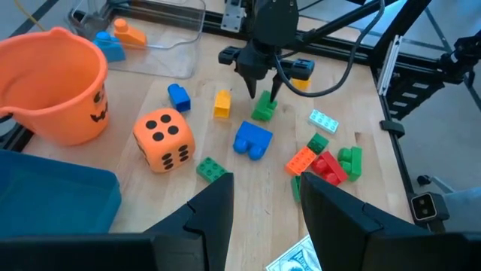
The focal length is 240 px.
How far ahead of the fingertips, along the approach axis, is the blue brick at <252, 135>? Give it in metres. Still 0.341m.
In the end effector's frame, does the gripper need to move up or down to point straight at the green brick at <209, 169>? It's down in the gripper's frame.
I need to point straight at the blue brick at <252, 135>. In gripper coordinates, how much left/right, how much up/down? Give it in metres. You'd move 0.008m to the right and 0.099m down.
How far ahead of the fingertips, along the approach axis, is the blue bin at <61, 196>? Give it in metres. Still 0.229m.
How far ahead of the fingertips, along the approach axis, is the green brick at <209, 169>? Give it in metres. Still 0.284m.
